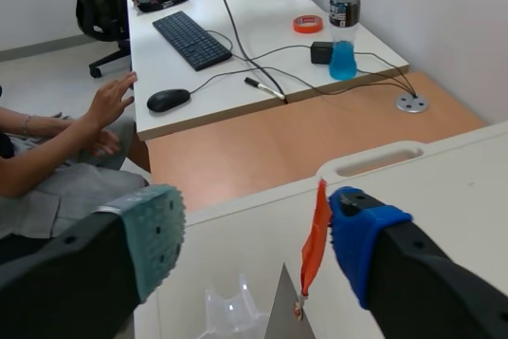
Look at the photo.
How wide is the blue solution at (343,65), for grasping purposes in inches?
2.3 inches
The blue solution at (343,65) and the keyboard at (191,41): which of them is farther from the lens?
The keyboard
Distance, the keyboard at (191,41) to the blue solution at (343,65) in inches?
19.2 inches
